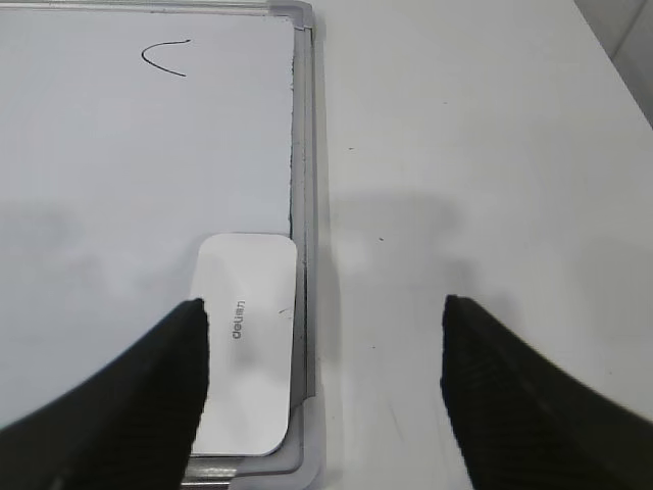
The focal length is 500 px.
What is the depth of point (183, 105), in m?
0.443
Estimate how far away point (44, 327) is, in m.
0.315
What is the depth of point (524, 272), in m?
0.371
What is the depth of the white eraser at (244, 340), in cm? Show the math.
Physical size ≈ 13.8 cm
Opposite edges: (244, 233), (244, 456)
Apparent size = 456 - 233 = 223 px
Depth = focal length · physical size / apparent size = 500 · 13.8 / 223 = 30.9 cm
